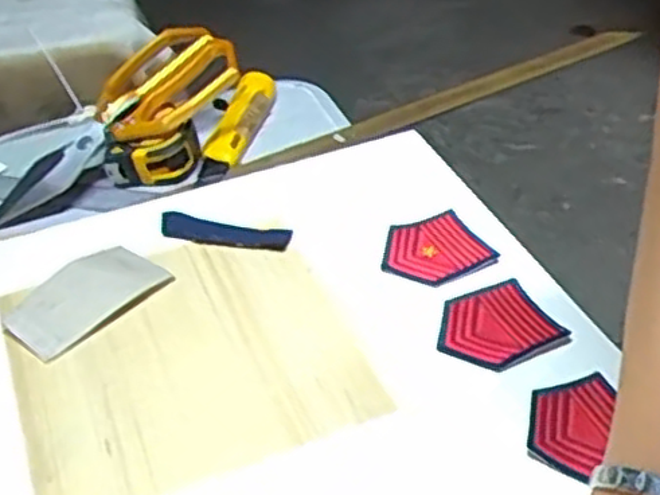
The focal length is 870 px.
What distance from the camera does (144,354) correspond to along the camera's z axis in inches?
20.71

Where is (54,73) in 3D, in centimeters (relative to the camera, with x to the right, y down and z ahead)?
(-27.3, -17.3, 87.5)

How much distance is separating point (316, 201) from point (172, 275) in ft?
0.406

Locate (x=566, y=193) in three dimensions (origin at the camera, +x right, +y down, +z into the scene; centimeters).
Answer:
(51.5, -11.9, 186.5)

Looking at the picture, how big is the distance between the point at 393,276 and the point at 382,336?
50mm

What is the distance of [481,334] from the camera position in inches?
20.60

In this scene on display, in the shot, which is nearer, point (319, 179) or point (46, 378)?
point (46, 378)

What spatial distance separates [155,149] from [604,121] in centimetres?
157.0

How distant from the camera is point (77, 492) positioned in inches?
17.95

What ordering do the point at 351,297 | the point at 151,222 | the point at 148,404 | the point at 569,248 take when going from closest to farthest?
1. the point at 148,404
2. the point at 351,297
3. the point at 151,222
4. the point at 569,248

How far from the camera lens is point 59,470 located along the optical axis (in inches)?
18.36

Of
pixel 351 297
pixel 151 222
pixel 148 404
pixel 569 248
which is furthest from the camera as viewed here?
pixel 569 248

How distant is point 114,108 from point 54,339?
0.207 m

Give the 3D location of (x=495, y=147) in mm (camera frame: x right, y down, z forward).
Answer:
(372, -225, 1934)

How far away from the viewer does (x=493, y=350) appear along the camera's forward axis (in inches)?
20.14

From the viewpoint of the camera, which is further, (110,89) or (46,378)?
(110,89)

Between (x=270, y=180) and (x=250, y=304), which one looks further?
(x=270, y=180)

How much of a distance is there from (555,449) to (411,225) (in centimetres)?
20.6

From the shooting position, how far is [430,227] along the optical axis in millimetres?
600

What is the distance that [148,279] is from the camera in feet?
1.853

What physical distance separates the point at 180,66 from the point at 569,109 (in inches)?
59.55

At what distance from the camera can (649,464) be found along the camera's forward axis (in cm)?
32.6

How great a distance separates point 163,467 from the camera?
1.524ft
